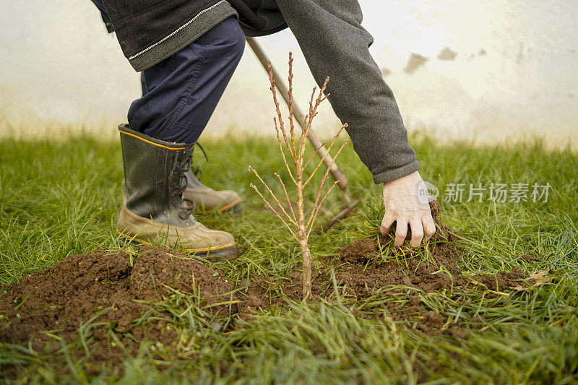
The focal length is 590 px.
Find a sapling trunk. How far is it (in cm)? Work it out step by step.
Position in the image: (298, 173)
Edge pixels: (290, 52), (305, 297)
Apparent size = √((305 - 290)² + (297 - 52)²) = 245 px
Real size ≈ 50.8 cm
Depth = focal length · real size / apparent size = 590 · 50.8 / 245 = 122.3 cm
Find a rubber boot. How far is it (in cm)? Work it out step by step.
Position in the image: (163, 198)
Edge pixels: (118, 127), (201, 256)
Apparent size = √((201 - 118)² + (256 - 127)²) = 153 px
Real size ≈ 38.5 cm
Depth = focal length · real size / apparent size = 590 · 38.5 / 153 = 148.5 cm
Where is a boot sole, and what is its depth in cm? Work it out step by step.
Position in the image: (200, 252)
Edge pixels: (118, 232), (238, 255)
Apparent size = √((238 - 118)² + (255 - 232)²) = 122 px
Real size ≈ 30.7 cm
Depth = focal length · real size / apparent size = 590 · 30.7 / 122 = 148.5 cm
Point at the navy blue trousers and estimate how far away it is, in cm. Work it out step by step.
Position in the image: (187, 86)
Edge pixels: (147, 133), (239, 27)
Apparent size = √((239 - 147)² + (133 - 27)²) = 140 px
Real size ≈ 33.2 cm
Depth = focal length · real size / apparent size = 590 · 33.2 / 140 = 139.9 cm
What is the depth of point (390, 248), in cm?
136.3
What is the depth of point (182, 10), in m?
1.32
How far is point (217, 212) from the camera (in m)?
1.81
